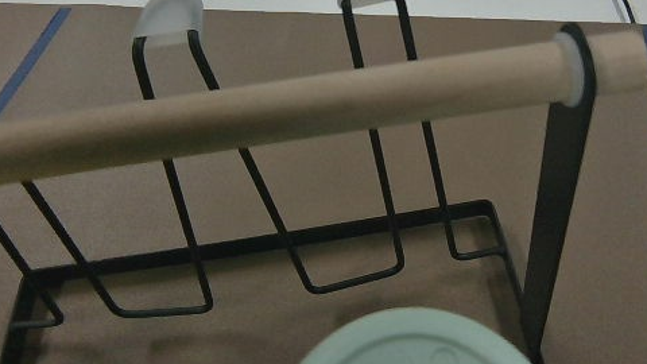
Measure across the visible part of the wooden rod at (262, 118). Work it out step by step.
Physical size ~ 1.4 cm
Endpoints: (258, 83), (266, 144)
Apparent size = sqrt((266 - 258)**2 + (144 - 83)**2) = 62 px
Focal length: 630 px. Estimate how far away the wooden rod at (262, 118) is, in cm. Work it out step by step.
Distance from the camera = focal length * physical size / apparent size = 630 * 1.4 / 62 = 14.2 cm
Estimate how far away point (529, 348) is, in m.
0.26
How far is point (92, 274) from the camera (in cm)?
26.2
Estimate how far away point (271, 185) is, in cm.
33.5
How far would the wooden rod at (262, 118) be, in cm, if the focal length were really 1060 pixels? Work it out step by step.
Distance from the camera = focal length * physical size / apparent size = 1060 * 1.4 / 62 = 23.9 cm
